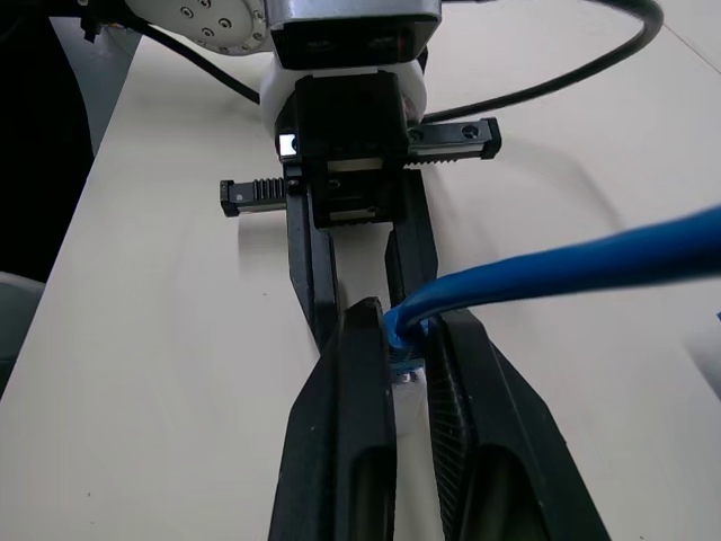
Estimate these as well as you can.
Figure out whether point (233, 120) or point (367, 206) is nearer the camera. point (367, 206)
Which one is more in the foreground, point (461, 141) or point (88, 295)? point (461, 141)
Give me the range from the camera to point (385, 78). 135 millimetres
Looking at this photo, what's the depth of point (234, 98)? 250 millimetres
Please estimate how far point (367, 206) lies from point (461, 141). 39 millimetres
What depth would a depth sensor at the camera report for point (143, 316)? 176 millimetres
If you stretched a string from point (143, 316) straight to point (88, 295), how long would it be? 27 millimetres
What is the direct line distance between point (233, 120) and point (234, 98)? 18 millimetres
